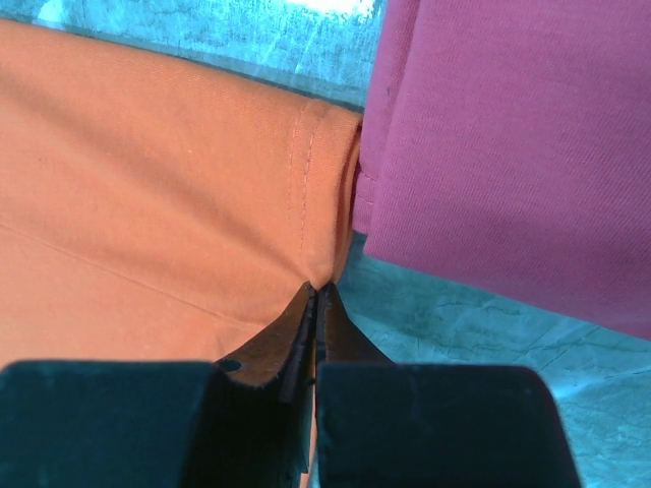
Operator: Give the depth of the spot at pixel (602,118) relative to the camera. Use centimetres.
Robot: approx. 7.4 centimetres
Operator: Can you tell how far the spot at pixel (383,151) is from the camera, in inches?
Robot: approx. 3.9 inches
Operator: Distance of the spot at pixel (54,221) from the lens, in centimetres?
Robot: approx. 18.7 centimetres
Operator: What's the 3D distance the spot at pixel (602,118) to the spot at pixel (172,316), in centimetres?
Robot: approx. 18.0 centimetres
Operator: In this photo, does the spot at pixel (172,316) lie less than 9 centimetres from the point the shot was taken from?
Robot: no
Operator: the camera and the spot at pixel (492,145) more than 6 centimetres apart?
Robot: yes
